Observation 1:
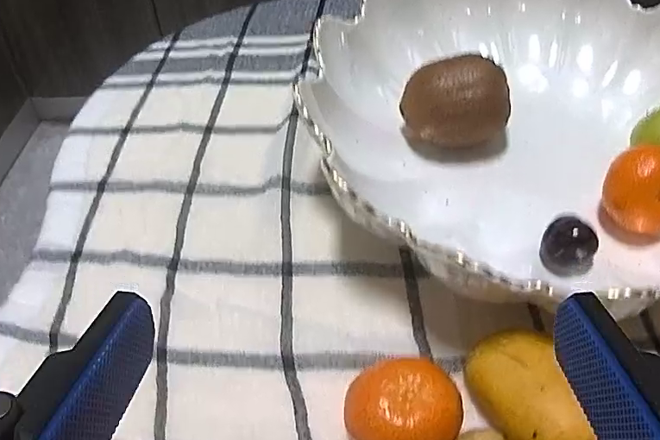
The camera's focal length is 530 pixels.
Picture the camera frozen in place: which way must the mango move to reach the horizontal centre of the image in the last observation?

Left

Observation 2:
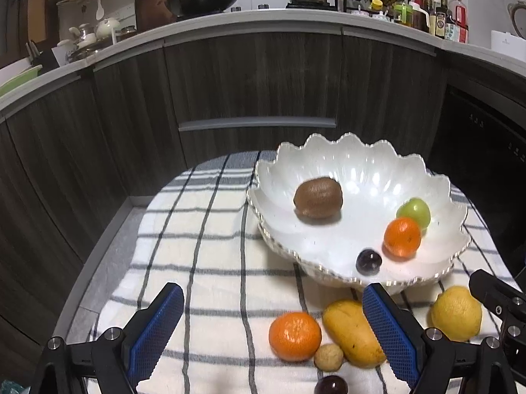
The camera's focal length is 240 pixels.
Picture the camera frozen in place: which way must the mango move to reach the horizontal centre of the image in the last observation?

Left

